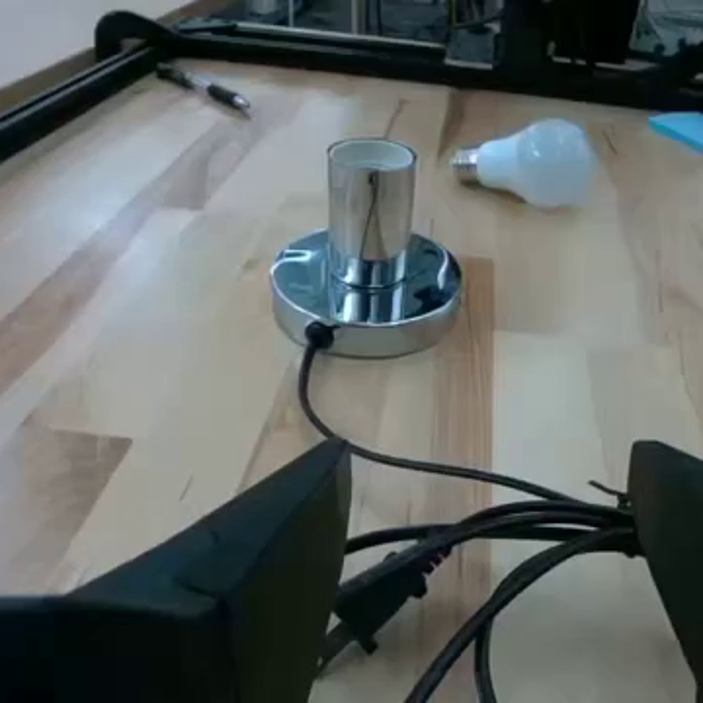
Prompt: Plotting raw top-origin pixel (x, y) centers on a standard y-up chart, which point sits nearer the chart's top, the round shiny silver socket or the lightbulb?
Response: the round shiny silver socket

Prompt: Sweeping a ruler's edge top-to-bottom across the picture, which object does it meet first, the round shiny silver socket or the lightbulb?
Response: the lightbulb

Prompt: Which side of the lightbulb would you tap to send it toward the middle of the picture, left or right?
Response: right

Prompt: Leave the leftmost of the two items and take the other. Which one gets taken, the lightbulb or the round shiny silver socket?
Response: the lightbulb

